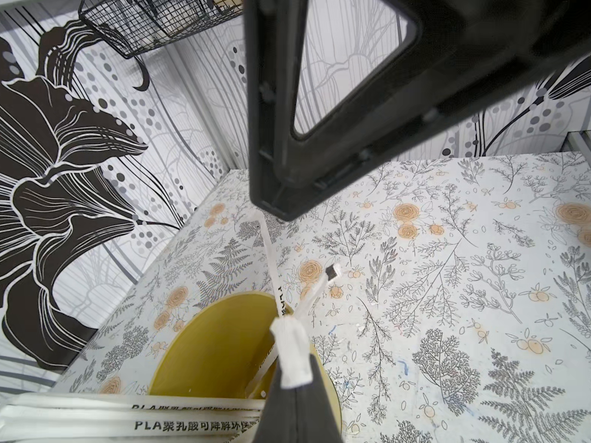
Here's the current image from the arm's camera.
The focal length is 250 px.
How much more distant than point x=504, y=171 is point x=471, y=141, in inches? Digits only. 3.2
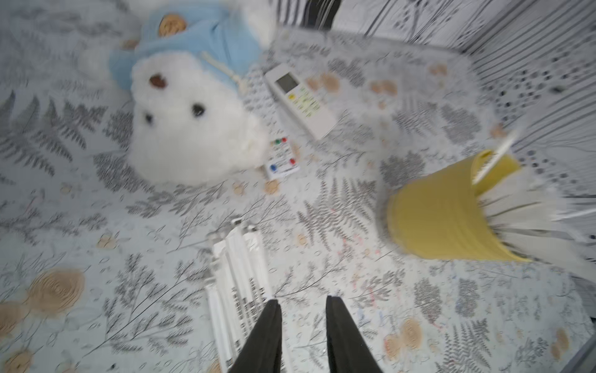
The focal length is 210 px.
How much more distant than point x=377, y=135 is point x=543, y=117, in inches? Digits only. 5.4
